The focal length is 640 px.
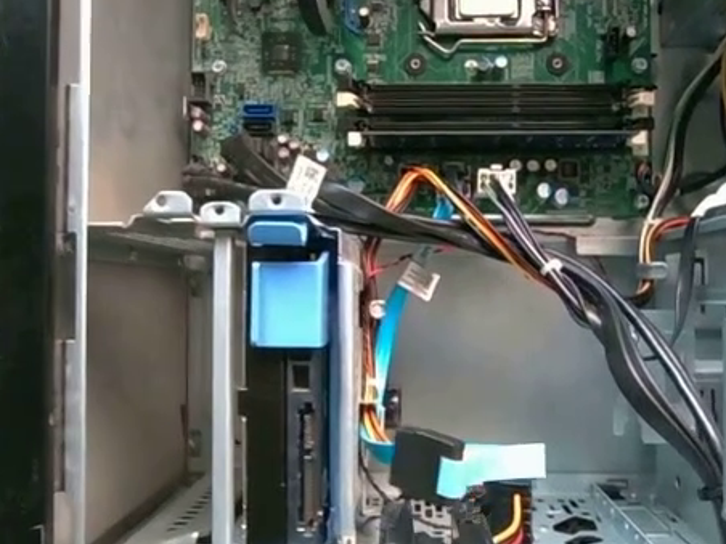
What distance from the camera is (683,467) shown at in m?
0.29

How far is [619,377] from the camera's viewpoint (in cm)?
23.0

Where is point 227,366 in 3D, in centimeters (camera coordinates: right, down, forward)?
(-4.2, 2.9, 19.9)

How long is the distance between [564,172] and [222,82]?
0.612 feet

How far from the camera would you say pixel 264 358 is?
0.20 m

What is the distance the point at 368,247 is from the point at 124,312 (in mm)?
108

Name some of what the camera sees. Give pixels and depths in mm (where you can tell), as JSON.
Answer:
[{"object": "disk", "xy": [285, 437], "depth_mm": 199}, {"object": "black cable connector", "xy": [428, 458]}]

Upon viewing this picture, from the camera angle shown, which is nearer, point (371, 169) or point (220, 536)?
point (220, 536)

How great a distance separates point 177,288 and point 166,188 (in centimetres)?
5.5

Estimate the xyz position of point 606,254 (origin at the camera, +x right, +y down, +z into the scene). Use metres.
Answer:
(0.129, -0.009, 0.330)

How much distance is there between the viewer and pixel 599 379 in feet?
1.12

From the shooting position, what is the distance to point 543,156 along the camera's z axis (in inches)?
12.88

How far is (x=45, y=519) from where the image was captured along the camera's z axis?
18.3 centimetres

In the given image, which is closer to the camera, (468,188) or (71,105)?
(71,105)

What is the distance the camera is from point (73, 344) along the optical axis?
0.19 m

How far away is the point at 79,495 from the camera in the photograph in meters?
0.19

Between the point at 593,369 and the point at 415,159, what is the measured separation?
151mm

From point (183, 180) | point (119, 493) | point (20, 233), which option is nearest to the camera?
point (20, 233)
